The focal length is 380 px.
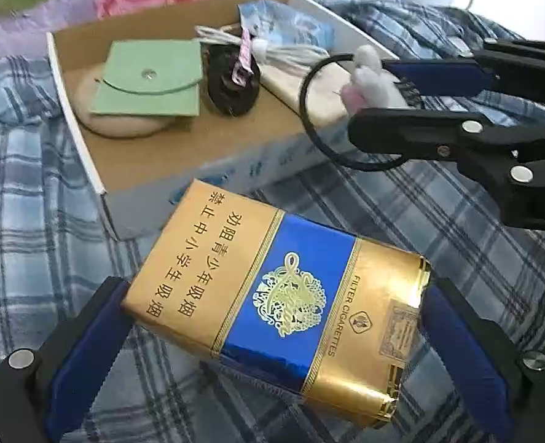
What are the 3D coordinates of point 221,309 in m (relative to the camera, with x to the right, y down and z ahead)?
(-0.015, 0.026, 0.107)

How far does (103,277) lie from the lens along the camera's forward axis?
17.3cm

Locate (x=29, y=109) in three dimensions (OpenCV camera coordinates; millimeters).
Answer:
(-177, -76, 224)

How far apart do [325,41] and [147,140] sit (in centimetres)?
17.6

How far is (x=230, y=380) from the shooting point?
0.503ft

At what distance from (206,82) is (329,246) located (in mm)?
197

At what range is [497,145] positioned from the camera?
10.5 centimetres

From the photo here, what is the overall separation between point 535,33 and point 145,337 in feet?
4.778

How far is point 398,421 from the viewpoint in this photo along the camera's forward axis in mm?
148

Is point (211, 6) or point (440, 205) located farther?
point (211, 6)

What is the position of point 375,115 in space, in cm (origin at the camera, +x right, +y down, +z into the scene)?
(3.9, -3.9, 13.3)

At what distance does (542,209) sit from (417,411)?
0.110 meters

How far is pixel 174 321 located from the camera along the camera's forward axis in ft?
0.343

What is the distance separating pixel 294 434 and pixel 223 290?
0.261 ft

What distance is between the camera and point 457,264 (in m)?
0.204

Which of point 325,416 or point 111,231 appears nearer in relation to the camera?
point 325,416

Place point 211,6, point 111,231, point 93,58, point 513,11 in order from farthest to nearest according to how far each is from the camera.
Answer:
point 513,11 → point 211,6 → point 93,58 → point 111,231

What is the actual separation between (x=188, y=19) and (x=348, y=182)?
20.1cm

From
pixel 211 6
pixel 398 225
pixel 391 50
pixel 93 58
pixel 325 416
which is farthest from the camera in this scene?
pixel 391 50

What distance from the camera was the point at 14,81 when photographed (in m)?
0.224

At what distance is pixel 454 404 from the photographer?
143 mm

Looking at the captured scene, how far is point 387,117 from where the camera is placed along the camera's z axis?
131 millimetres

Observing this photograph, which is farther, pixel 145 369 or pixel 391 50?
pixel 391 50
